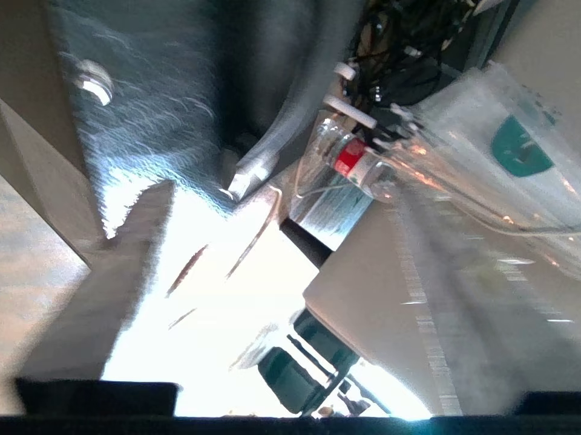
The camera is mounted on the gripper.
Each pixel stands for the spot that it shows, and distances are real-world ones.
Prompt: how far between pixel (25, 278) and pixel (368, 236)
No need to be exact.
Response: Approximately 499 millimeters.

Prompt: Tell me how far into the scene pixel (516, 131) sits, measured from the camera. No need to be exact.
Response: Approximately 470 millimeters.

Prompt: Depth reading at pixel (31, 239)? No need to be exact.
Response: Approximately 324 millimeters.

